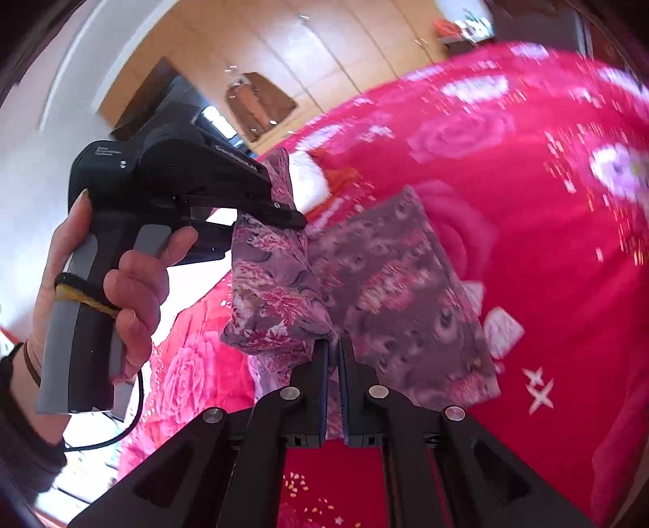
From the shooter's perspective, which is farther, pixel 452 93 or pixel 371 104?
pixel 371 104

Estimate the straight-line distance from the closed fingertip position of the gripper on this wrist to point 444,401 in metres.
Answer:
0.118

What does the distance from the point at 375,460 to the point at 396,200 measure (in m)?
0.319

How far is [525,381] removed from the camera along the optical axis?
0.446ft

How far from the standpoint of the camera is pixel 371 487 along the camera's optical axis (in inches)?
5.99

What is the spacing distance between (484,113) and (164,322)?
3.220 ft

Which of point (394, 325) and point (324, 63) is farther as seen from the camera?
point (324, 63)

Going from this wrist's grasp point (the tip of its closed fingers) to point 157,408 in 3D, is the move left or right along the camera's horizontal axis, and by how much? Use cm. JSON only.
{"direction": "left", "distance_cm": 41.9}

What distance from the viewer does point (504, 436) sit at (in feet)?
0.394

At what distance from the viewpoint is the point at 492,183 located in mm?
268

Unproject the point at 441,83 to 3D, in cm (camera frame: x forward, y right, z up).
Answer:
(62.0, 40.3, 69.0)

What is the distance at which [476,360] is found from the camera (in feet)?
0.559

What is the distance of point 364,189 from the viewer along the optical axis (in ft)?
1.444

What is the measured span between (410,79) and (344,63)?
1.432m

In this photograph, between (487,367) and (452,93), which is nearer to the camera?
(487,367)

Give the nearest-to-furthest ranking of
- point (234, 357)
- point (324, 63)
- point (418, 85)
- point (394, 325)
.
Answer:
point (394, 325)
point (234, 357)
point (418, 85)
point (324, 63)

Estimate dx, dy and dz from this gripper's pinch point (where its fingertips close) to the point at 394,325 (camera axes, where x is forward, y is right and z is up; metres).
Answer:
(0.106, 0.064, -0.010)

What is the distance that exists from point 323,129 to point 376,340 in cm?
98.3

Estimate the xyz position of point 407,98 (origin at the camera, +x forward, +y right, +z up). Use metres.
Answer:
(0.664, 0.271, 0.611)

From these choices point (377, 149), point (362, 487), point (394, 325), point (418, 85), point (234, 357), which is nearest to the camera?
point (362, 487)

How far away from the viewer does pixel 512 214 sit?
0.226 m

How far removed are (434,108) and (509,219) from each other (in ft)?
1.576

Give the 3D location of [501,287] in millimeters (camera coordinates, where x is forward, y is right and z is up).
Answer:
(195, 164, -10)

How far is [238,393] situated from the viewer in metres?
0.329

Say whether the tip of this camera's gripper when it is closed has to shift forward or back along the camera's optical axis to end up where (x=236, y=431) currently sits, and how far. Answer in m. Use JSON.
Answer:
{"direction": "back", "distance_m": 0.065}

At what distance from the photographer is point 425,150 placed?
1.324 feet

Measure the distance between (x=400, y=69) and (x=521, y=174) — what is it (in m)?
2.418
